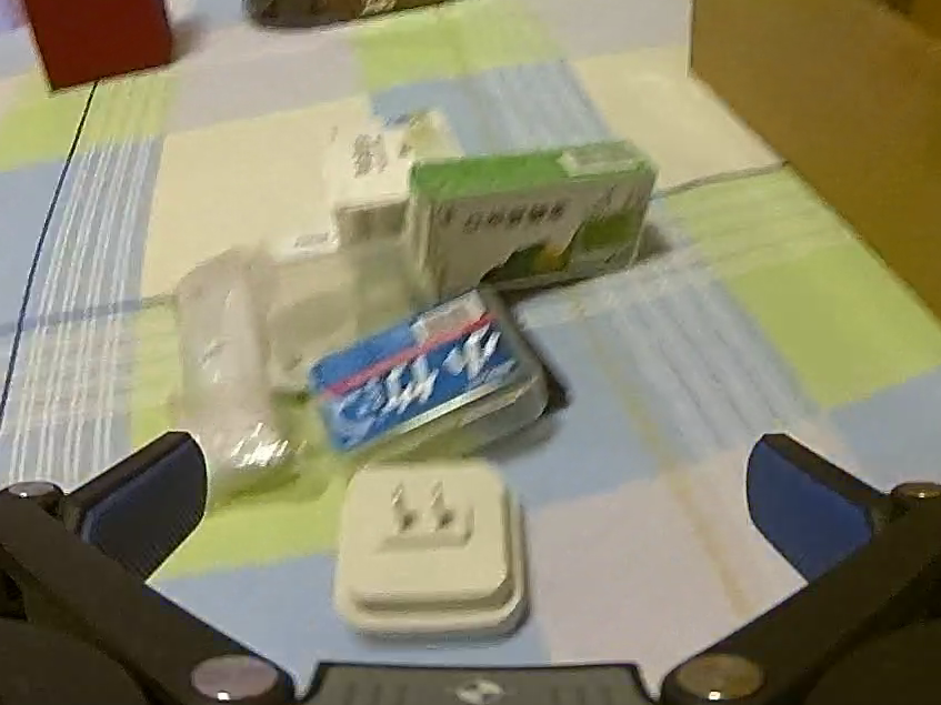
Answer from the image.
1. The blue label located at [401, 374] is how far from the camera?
Somewhere near 31.3 centimetres.
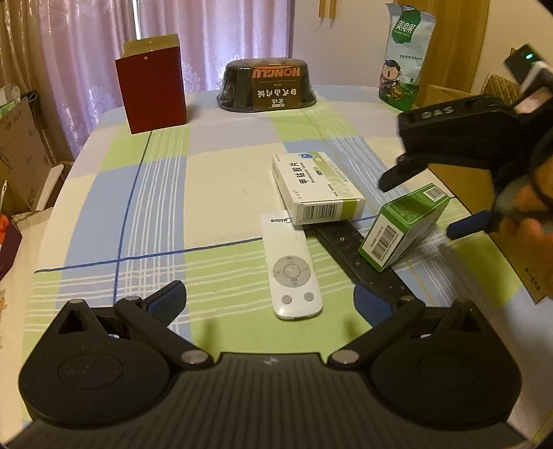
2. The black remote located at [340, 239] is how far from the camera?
Somewhere near 23.8 centimetres.
